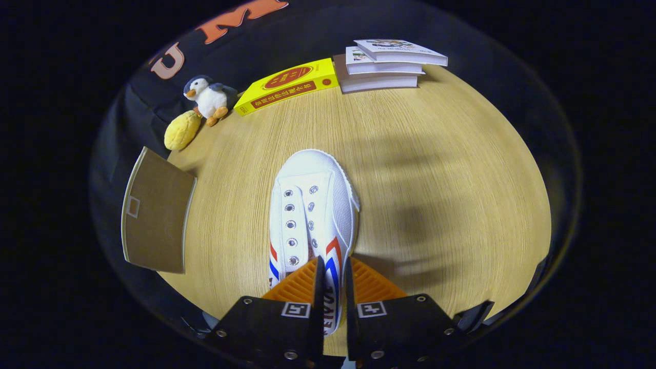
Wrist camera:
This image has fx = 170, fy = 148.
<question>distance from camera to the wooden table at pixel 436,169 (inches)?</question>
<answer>Somewhere near 6.7in.</answer>
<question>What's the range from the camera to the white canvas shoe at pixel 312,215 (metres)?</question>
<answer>Around 0.147m.</answer>
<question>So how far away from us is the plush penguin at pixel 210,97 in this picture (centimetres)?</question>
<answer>Maybe 35.3cm.</answer>
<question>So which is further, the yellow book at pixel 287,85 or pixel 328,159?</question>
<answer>Looks like the yellow book at pixel 287,85.</answer>
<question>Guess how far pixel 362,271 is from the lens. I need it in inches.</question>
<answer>I'd say 4.3in.</answer>
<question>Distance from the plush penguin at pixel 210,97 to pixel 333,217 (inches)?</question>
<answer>The distance is about 21.5in.</answer>
